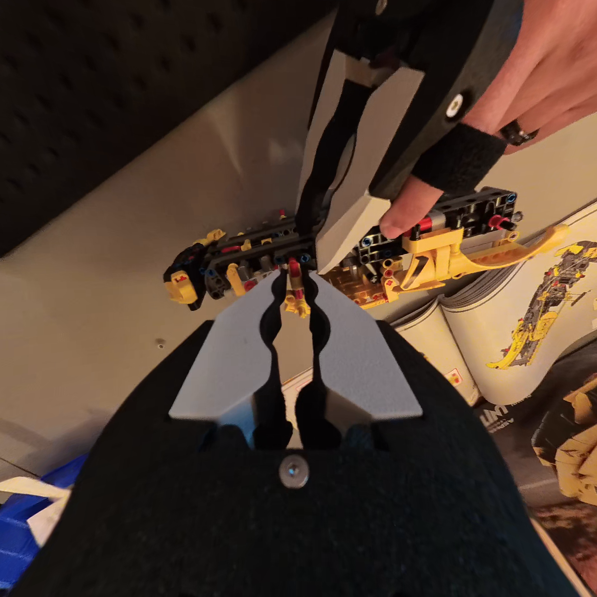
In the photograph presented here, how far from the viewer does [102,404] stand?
1.078 ft

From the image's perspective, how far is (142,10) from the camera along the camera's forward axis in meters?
0.161

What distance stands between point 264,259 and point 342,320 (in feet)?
0.286

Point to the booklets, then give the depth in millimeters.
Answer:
(516, 323), 289 millimeters

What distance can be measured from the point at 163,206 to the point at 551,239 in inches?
11.54

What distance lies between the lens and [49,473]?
365 millimetres

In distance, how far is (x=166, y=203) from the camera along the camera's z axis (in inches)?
9.09

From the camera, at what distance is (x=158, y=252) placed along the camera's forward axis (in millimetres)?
250

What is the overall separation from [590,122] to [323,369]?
359 millimetres

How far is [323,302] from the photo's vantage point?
10.5 cm

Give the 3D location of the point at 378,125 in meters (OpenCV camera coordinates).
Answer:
(0.032, -0.069, 0.100)

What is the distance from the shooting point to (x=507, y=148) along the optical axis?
0.132 m

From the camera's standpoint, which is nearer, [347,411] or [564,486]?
[347,411]

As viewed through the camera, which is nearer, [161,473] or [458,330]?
[161,473]

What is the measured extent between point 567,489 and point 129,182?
567 millimetres

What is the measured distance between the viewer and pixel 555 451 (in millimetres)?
314

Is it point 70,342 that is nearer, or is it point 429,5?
point 429,5

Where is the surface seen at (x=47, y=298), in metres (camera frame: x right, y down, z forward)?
(-0.260, 0.000, 0.259)
